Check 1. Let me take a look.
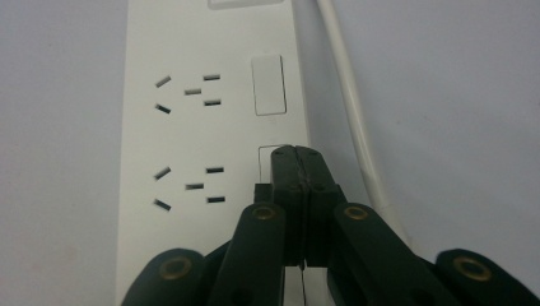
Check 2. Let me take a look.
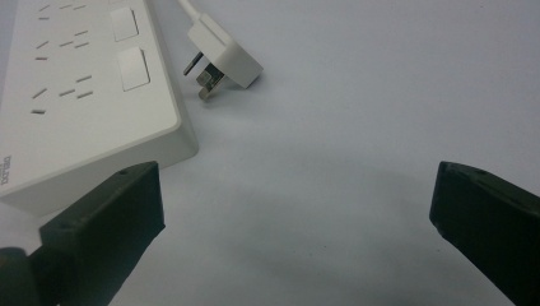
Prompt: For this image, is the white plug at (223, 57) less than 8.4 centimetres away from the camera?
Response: no

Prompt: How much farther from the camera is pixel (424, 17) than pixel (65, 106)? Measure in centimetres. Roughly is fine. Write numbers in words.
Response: five centimetres

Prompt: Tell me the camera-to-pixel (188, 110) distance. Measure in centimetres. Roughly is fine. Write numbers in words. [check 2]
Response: sixteen centimetres

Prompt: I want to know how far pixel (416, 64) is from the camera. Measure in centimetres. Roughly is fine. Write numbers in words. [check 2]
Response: seventeen centimetres

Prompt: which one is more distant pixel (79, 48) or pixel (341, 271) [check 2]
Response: pixel (79, 48)

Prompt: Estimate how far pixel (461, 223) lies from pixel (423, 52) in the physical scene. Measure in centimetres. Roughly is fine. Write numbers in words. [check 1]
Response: nine centimetres

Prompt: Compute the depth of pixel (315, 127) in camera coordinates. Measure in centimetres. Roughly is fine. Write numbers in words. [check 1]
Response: fifteen centimetres

